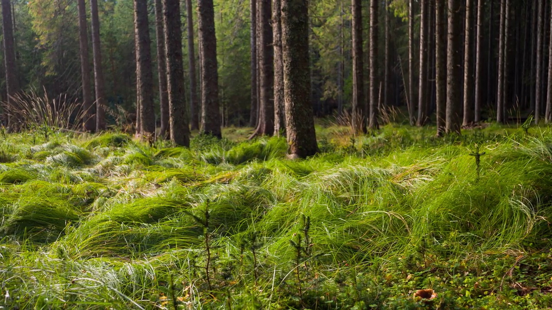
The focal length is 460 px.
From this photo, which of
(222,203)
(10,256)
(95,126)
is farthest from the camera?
(95,126)

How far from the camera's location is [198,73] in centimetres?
3438

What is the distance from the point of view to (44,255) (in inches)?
132

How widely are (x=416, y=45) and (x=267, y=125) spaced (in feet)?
56.3

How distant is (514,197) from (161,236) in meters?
2.83

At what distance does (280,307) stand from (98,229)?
195 centimetres

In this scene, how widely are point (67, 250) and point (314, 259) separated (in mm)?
1849

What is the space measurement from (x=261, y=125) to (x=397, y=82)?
889 inches

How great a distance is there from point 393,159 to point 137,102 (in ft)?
39.3

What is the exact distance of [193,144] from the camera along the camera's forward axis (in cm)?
973

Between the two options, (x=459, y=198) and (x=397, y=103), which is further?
(x=397, y=103)

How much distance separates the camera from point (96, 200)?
471 centimetres

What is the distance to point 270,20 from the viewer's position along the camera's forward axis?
11.9m

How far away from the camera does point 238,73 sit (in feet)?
102

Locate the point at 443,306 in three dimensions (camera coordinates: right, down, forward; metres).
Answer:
(0.94, 0.85, 2.55)

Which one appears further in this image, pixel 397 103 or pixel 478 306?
pixel 397 103

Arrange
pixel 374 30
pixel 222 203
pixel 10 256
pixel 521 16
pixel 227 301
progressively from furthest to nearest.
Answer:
pixel 521 16, pixel 374 30, pixel 222 203, pixel 10 256, pixel 227 301

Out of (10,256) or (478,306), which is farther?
(10,256)

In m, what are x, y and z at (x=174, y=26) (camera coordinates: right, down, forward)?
(-2.07, -2.61, 9.27)

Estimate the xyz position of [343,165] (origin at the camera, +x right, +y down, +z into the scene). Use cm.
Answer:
(77, 13, 518)

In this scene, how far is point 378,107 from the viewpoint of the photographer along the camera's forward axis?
13.3m

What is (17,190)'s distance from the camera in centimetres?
489

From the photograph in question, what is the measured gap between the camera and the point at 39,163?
6551 millimetres
